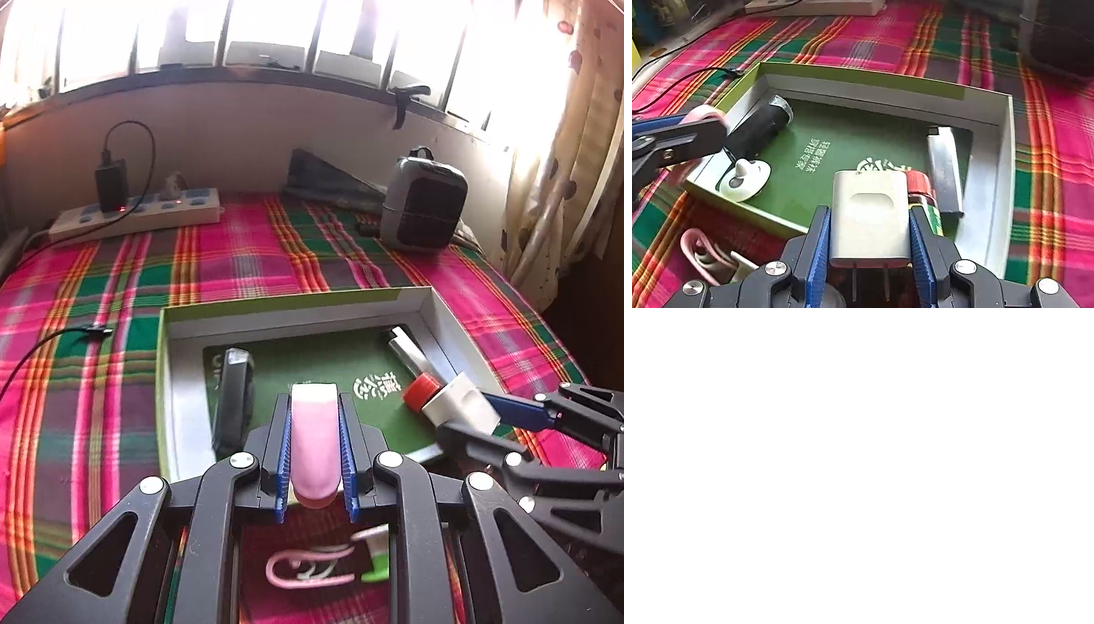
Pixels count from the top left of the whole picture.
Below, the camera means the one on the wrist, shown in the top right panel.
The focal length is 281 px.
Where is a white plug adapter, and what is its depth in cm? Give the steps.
Position in the image: (870, 218)
Edge pixels: (832, 218), (909, 219)
Size in pixels = √((909 − 832)² + (219 − 218)²) = 77 px
Actual size ≈ 3.1 cm
Depth = focal length × actual size / size in pixels = 281 × 3.1 / 77 = 11.3 cm
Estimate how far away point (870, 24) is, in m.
0.38
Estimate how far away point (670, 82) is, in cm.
33.8
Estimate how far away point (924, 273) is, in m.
0.08
